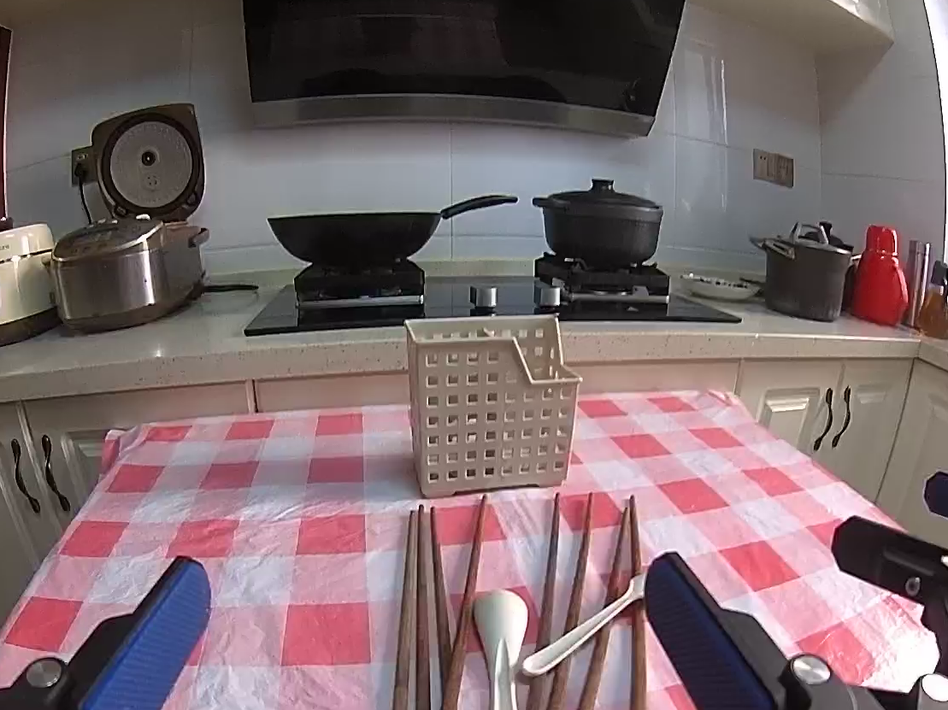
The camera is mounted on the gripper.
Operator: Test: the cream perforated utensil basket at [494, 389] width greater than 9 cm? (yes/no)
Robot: yes
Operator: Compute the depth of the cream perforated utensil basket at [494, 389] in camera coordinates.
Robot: Estimated at 17.6 in.
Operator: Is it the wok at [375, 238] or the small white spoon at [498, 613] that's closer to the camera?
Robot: The small white spoon, by the look of it.
